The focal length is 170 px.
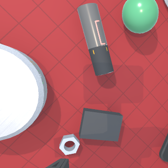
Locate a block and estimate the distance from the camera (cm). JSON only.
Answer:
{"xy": [100, 125], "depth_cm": 19.1}

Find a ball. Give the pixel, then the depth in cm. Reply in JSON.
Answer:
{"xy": [140, 13], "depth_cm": 16.4}

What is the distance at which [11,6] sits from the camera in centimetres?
19.0

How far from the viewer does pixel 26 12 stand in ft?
0.629

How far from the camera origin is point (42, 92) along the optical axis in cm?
16.6

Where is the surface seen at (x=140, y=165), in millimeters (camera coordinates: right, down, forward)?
(76, 111, 216)

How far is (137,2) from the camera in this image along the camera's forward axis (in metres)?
0.164

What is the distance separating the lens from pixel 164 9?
7.98 inches

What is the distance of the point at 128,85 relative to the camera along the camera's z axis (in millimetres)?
206

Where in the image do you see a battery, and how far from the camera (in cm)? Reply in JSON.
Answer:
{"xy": [95, 39], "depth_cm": 17.8}

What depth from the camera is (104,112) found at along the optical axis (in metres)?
0.196

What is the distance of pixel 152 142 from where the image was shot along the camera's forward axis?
21.5 centimetres

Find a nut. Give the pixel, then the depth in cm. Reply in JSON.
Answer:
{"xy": [71, 149], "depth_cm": 20.1}
